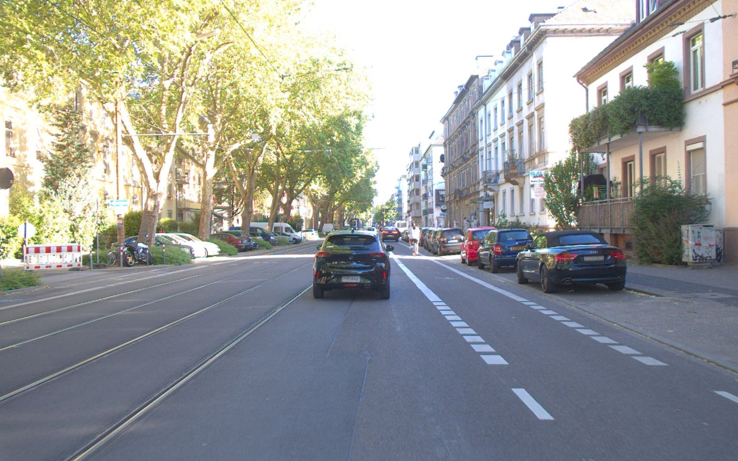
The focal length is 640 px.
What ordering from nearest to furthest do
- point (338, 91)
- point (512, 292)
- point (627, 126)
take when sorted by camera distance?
point (512, 292)
point (627, 126)
point (338, 91)

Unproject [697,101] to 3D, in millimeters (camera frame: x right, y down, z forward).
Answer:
(10414, -3911, 20149)

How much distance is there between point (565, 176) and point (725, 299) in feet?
58.6

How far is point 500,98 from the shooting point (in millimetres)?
50542

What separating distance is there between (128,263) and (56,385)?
2346 centimetres

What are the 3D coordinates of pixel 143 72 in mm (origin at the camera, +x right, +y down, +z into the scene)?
(-7156, -4788, 20390)

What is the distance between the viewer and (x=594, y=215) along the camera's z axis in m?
25.5

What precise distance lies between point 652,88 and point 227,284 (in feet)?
49.4

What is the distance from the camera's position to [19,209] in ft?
113

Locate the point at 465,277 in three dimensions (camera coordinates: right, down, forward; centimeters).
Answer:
(313, 144, 2071)

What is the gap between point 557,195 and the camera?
89.4 feet

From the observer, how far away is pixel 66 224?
121 feet

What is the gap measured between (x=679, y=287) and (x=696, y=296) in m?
1.66

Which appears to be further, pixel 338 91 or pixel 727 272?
pixel 338 91

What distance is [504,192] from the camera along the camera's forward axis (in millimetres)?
50531

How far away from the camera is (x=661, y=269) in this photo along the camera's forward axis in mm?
18343

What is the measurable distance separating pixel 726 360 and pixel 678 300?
192 inches

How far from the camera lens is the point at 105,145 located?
172 feet

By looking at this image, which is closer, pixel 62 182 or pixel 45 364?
pixel 45 364

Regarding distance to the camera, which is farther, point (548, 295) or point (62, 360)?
point (548, 295)

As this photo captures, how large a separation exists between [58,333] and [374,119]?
68.4 m

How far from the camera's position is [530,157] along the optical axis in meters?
41.8

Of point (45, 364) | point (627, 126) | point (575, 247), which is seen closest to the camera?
point (45, 364)
